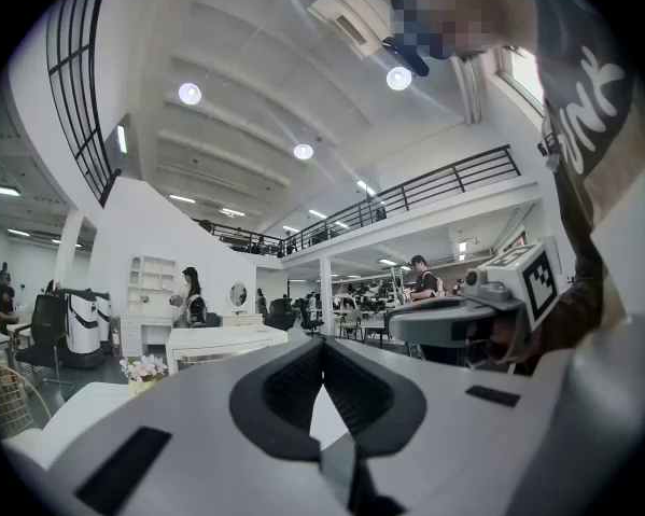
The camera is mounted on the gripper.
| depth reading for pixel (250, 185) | 5.40 metres |
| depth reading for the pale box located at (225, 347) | 0.43 metres |
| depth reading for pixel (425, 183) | 3.08 metres |
